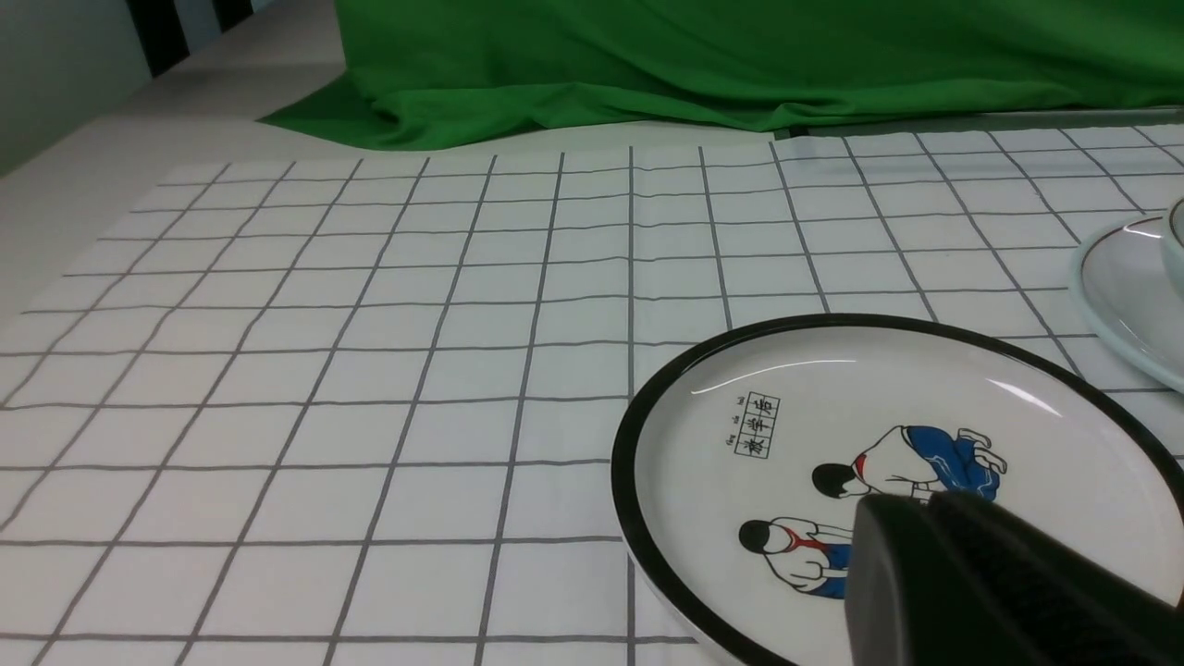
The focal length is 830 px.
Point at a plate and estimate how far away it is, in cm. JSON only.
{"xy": [820, 410], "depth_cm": 33.1}
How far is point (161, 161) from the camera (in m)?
0.599
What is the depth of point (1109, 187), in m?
0.490
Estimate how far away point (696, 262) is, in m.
0.445
